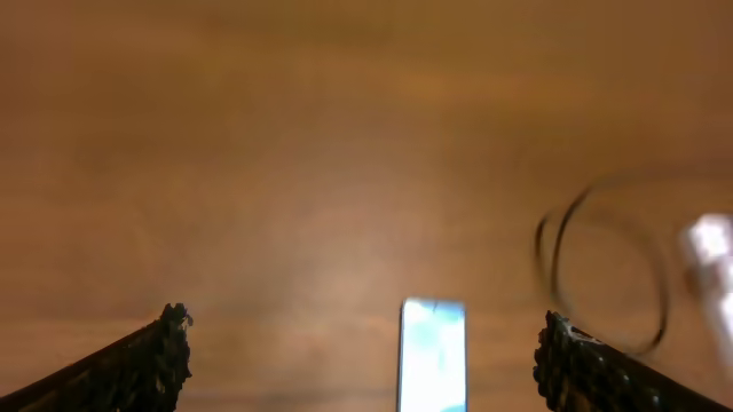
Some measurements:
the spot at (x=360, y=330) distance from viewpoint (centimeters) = 41.1
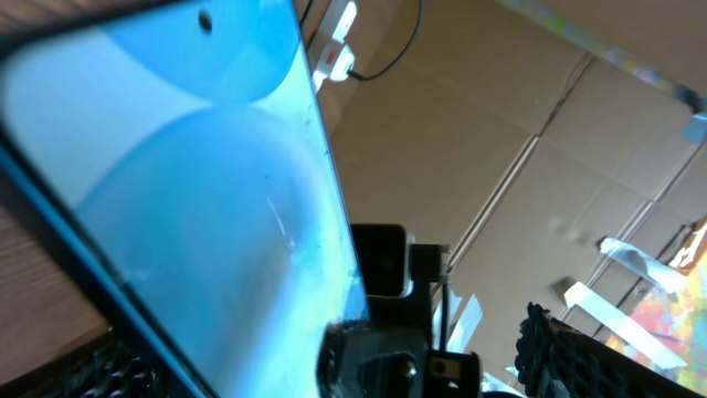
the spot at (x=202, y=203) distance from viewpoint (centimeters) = 5.7
